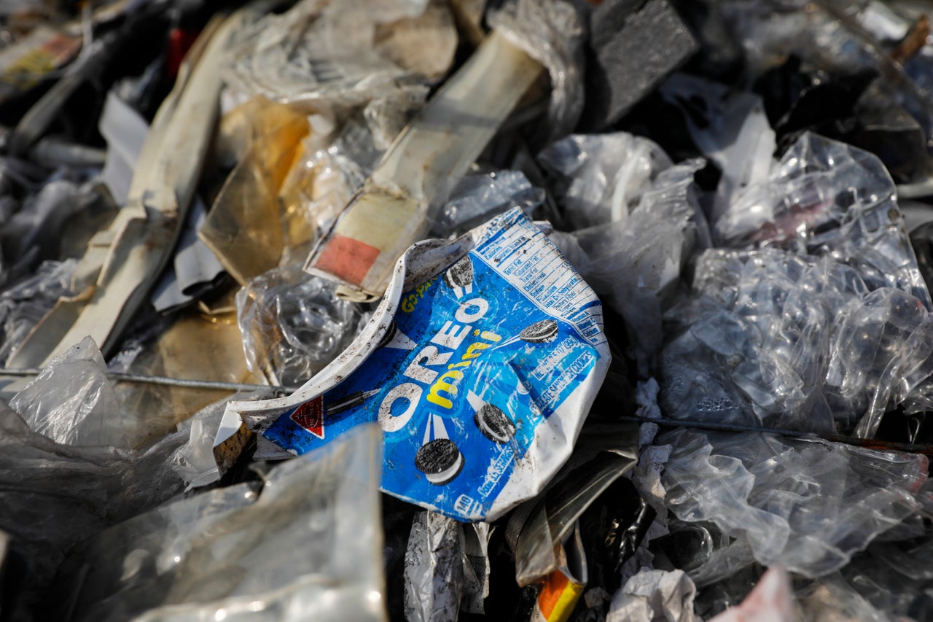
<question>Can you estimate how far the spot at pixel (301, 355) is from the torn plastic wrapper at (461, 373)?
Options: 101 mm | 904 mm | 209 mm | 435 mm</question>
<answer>101 mm</answer>
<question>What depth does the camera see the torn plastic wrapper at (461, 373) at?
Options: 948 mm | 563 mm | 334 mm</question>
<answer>334 mm</answer>
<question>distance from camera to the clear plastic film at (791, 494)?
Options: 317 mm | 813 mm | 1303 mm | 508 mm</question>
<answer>317 mm</answer>
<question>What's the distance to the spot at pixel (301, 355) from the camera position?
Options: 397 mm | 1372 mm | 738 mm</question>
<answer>397 mm</answer>
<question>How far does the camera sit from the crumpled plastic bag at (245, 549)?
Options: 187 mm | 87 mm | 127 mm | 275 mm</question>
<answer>275 mm</answer>
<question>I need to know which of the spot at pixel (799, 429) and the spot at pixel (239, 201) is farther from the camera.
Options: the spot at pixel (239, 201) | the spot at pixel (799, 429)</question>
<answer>the spot at pixel (239, 201)</answer>
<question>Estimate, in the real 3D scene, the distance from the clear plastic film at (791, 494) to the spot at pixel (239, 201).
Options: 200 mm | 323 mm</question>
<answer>323 mm</answer>
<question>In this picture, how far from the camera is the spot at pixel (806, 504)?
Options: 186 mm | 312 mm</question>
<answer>312 mm</answer>
